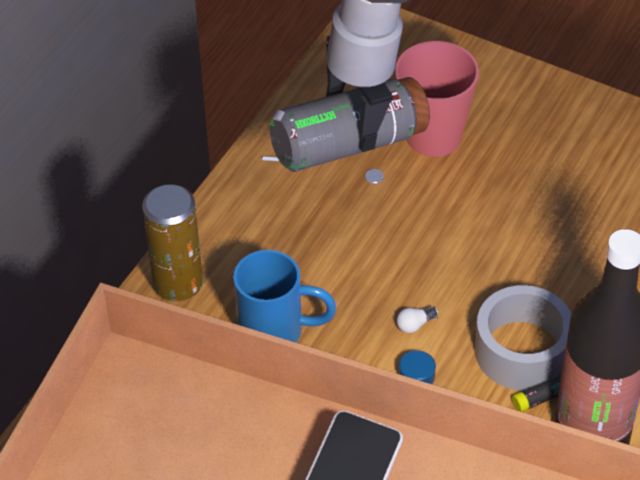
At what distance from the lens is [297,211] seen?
2015 mm

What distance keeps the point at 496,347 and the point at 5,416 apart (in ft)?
2.680

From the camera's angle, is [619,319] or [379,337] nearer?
[619,319]

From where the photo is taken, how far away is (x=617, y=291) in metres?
1.621

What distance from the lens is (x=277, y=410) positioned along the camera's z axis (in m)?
1.846

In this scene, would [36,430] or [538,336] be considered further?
[538,336]

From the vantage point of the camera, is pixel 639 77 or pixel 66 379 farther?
pixel 639 77

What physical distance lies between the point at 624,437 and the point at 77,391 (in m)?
0.547

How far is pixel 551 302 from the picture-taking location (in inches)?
73.66

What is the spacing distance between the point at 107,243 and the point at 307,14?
44.20 inches

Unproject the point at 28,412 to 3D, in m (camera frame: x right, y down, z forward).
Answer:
(-0.279, 0.165, 1.762)

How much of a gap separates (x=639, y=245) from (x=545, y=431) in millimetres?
247

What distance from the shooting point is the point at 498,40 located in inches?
134.76

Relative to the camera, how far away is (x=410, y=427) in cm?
183.1

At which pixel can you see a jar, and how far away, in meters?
(340, 125), 1.789 meters

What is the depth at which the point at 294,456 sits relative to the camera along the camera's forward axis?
5.942 feet

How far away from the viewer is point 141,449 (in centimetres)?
181.9

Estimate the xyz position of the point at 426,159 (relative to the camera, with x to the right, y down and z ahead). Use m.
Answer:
(0.119, -0.090, 2.061)
